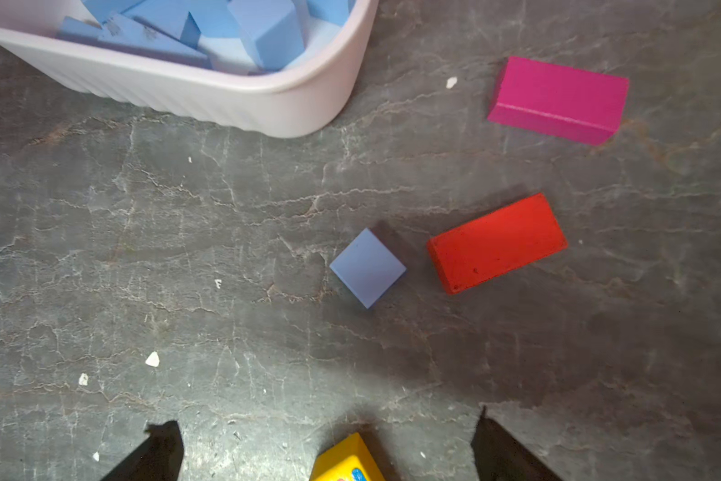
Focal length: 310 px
Suppose someone exchanges the positions of the magenta brick seen at (x=552, y=99) and the blue block seen at (x=367, y=268); where would the magenta brick seen at (x=552, y=99) sit relative to the blue block seen at (x=367, y=268) in the photo, left or right?
Answer:
left
Would a gripper nudging the magenta brick seen at (x=552, y=99) straight to the image's vertical midline push it right or left?
Answer:
left
